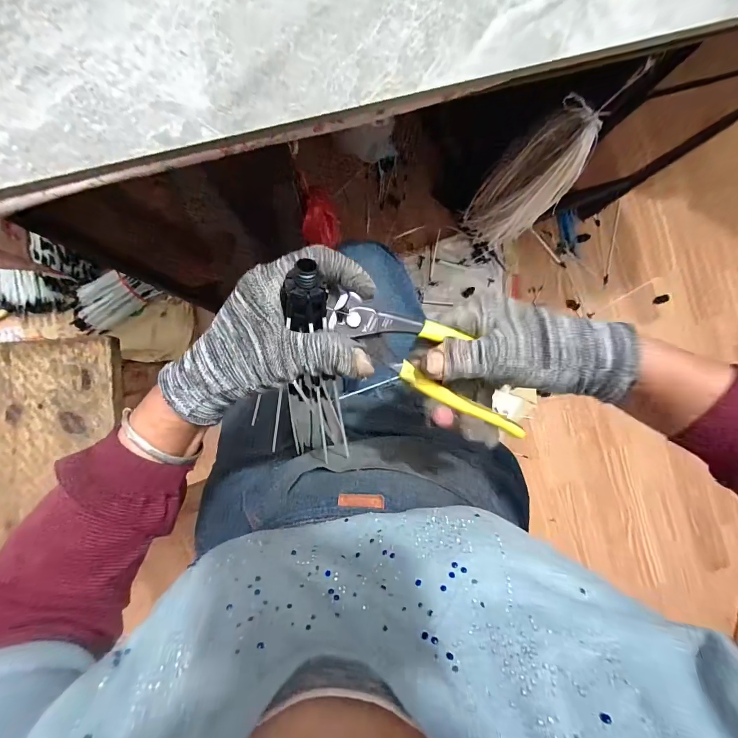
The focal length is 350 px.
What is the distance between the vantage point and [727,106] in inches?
28.74

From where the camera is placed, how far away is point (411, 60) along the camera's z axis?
30.2 cm

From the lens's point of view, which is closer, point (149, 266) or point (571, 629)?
point (571, 629)

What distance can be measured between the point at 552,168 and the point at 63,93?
0.731 meters

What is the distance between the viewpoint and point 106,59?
0.938 ft

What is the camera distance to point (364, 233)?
1103 millimetres

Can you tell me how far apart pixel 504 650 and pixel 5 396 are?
28.62 inches

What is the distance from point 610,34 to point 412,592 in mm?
482

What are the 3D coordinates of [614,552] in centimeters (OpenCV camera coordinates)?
(77.6, 57.8, 111.6)

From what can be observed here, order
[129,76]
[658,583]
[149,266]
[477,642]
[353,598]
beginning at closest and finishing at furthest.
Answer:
[477,642]
[353,598]
[129,76]
[149,266]
[658,583]

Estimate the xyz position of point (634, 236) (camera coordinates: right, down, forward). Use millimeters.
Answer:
(895, -445, 1192)

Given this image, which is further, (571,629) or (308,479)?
(308,479)

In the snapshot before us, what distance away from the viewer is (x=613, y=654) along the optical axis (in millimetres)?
152

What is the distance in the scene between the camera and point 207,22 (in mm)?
292

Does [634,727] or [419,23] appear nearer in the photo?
[634,727]

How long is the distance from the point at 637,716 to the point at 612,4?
0.514m

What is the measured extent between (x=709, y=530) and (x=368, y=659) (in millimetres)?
1442

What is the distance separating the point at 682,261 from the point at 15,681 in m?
1.693

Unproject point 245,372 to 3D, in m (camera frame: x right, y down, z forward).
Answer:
(-0.076, 0.002, 0.218)

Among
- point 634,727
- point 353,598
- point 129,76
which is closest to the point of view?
point 634,727

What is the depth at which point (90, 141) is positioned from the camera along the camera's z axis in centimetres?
28.5

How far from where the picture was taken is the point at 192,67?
0.951 feet

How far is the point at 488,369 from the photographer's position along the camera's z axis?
22.1 cm
